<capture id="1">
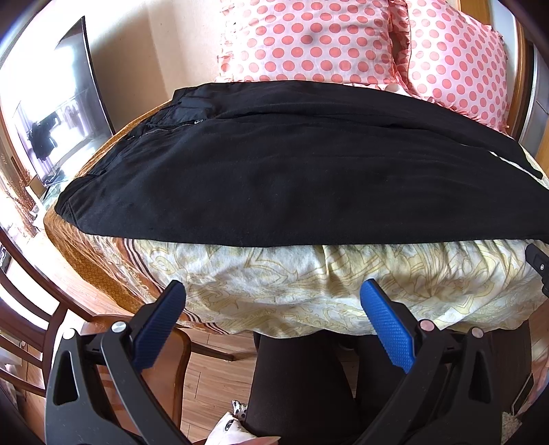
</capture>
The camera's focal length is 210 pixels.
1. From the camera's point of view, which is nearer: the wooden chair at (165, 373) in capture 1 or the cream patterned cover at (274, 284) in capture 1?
cream patterned cover
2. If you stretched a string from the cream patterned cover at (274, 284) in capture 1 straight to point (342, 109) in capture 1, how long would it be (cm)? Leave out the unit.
23.3
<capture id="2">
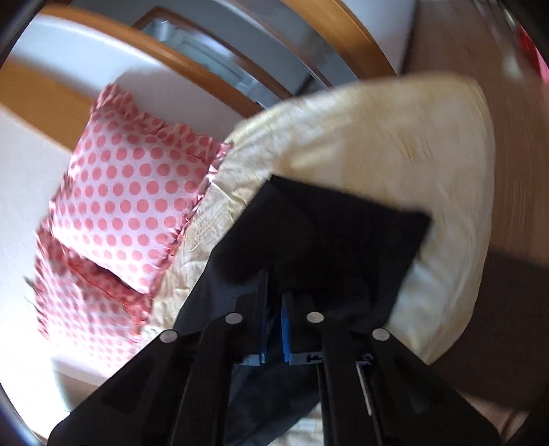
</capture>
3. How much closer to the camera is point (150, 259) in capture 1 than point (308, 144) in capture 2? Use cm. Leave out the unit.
7.4
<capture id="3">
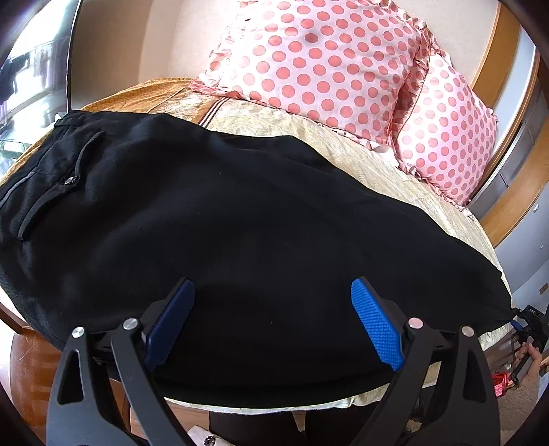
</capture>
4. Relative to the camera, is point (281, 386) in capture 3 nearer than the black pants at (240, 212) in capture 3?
yes
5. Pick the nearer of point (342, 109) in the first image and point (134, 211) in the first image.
point (134, 211) in the first image
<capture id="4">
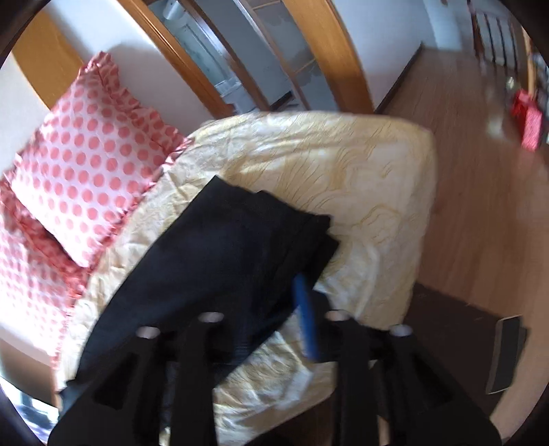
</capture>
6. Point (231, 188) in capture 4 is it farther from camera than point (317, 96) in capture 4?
no
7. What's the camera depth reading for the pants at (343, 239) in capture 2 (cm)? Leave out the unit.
13.3
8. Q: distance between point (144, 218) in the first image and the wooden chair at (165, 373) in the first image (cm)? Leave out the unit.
40.3
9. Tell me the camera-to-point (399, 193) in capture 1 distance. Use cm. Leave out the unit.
14.6
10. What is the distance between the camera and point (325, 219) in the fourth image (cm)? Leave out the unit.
14.3
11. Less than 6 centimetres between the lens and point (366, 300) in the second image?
no
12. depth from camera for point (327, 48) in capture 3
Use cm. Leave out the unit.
31.7
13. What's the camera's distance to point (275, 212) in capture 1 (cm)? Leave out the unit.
13.4
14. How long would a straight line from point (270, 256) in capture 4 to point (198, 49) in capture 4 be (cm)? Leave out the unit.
338.0
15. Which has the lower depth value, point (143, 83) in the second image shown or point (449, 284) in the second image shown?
point (449, 284) in the second image shown
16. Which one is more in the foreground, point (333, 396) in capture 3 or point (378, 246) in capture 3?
point (333, 396) in capture 3
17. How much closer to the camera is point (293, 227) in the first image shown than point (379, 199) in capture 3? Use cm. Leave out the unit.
10.4
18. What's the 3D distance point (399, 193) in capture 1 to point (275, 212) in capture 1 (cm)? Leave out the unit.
10.1
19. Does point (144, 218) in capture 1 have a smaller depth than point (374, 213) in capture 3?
yes
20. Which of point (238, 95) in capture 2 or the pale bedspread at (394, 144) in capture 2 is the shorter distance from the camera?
pale bedspread at (394, 144) in capture 2
